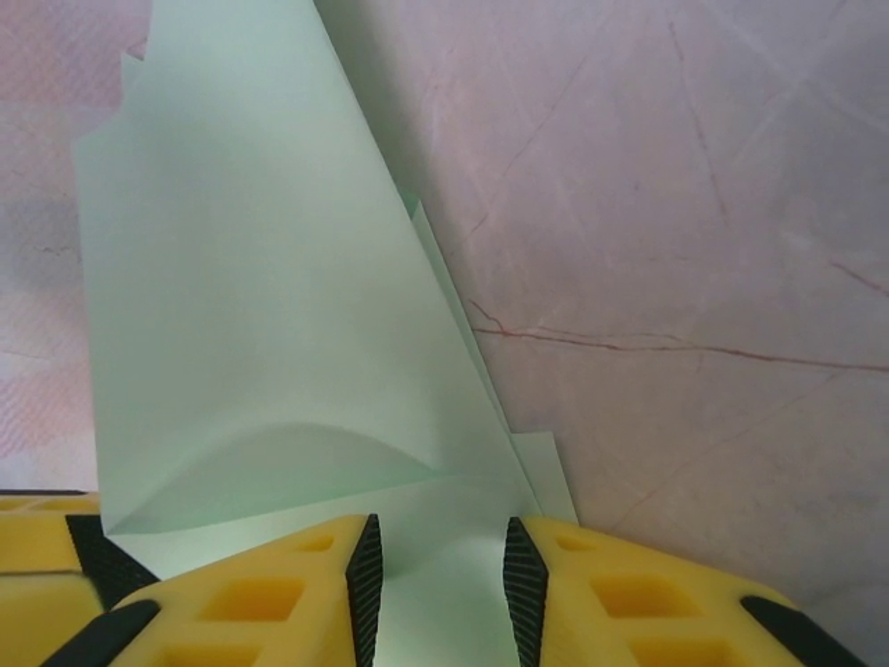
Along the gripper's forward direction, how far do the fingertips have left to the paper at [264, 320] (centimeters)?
3.9
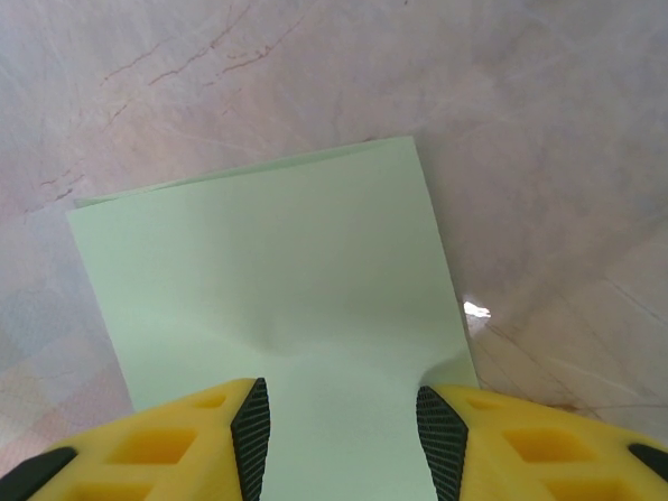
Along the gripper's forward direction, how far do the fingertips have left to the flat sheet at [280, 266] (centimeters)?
1.2
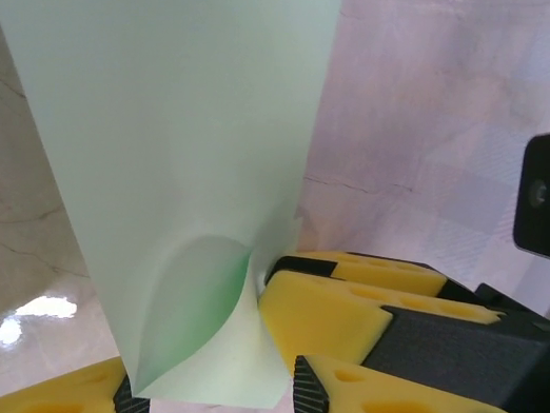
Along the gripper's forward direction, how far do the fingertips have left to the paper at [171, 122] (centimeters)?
3.5
